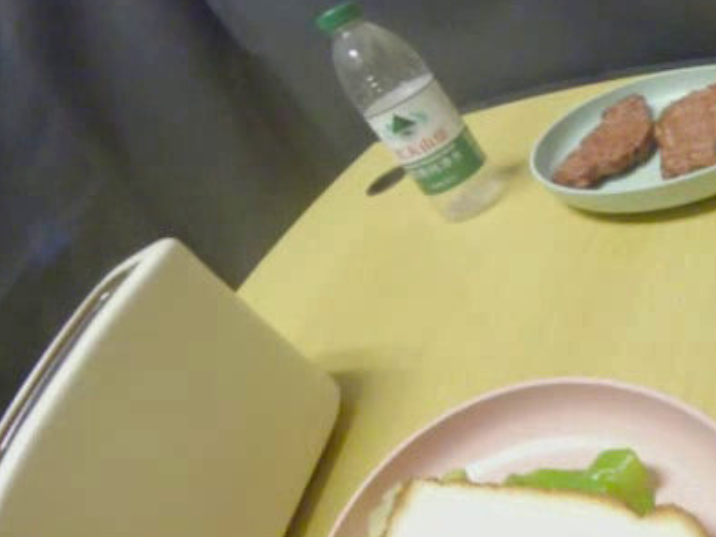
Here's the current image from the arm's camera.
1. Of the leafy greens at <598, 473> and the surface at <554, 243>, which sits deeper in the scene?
The surface at <554, 243>
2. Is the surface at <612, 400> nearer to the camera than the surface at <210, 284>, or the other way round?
The surface at <612, 400>
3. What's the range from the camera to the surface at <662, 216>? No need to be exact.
34 centimeters
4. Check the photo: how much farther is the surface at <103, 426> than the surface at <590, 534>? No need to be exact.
10 centimeters
